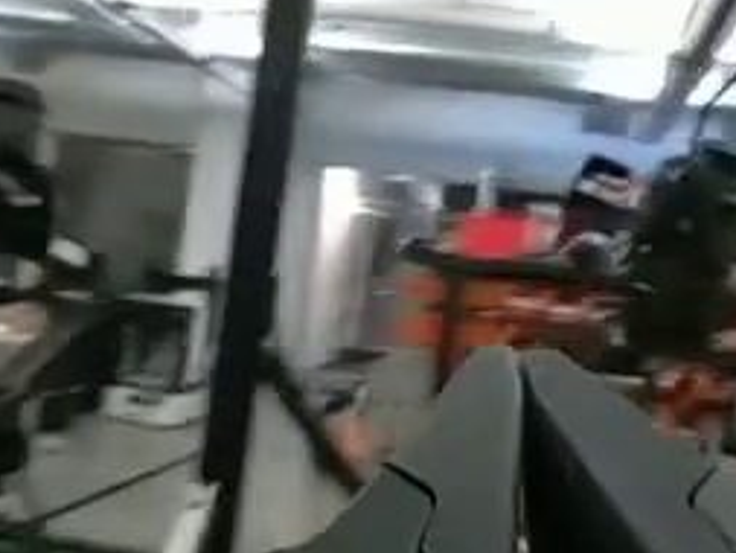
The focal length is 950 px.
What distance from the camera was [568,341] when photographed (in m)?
2.472

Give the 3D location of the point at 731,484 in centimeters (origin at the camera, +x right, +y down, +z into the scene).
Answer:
(2.7, 1.6, 7.0)

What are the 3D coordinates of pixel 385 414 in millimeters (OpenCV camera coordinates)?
(62, 445, 3090)

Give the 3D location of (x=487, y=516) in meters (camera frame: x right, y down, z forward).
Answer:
(0.008, 0.017, 0.066)

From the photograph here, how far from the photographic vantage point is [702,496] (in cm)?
6.8

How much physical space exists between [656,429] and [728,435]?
95.40 inches

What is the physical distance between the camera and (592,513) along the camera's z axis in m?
0.074

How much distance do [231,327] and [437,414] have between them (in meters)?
0.769

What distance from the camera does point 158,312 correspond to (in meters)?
5.859

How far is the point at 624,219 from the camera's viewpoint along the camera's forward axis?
2.242 ft

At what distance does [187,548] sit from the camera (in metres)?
0.805

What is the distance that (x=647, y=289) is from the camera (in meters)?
0.674

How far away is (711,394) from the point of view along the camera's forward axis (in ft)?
7.680

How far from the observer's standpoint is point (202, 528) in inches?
32.46

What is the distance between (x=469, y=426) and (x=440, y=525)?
0.058ft
